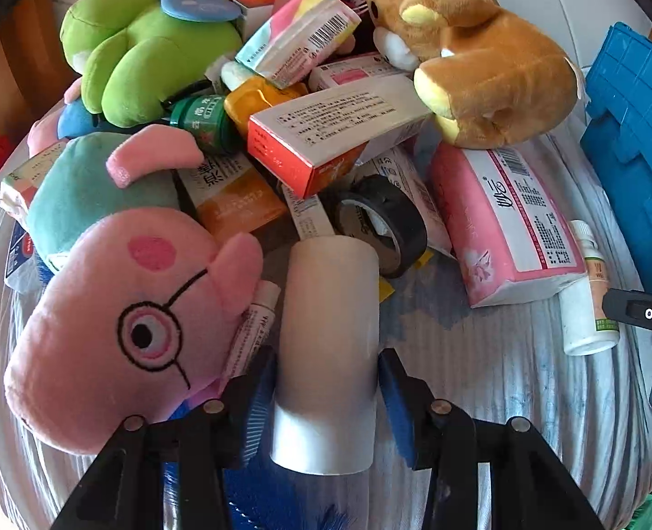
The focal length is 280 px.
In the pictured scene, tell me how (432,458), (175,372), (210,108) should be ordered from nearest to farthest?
(432,458)
(175,372)
(210,108)

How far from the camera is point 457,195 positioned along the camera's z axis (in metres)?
0.158

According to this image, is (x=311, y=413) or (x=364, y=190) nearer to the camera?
(x=311, y=413)

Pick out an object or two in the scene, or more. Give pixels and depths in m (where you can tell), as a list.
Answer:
- blue brush (273, 511)
- white roll (329, 321): 0.104 m
- pink pig plush (114, 321): 0.071 m
- black tape roll (386, 222)
- green plush (146, 59)
- brown bear (485, 63)

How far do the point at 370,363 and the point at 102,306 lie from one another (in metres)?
0.101

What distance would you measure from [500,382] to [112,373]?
195mm

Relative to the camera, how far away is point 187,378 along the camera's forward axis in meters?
0.089

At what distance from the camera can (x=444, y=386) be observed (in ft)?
0.442

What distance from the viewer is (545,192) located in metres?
0.142

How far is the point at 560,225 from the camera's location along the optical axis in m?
0.131

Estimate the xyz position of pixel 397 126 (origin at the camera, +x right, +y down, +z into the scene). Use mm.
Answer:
(36, -71, 127)

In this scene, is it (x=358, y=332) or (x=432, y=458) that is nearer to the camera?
(x=432, y=458)

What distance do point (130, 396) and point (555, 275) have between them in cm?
20.5

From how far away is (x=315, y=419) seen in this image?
0.092 m

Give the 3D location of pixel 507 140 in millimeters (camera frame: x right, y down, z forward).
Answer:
(114, -80, 135)

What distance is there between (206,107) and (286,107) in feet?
0.178

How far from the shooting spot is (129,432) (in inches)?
2.17

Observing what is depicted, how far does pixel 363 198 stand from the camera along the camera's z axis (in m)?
0.132
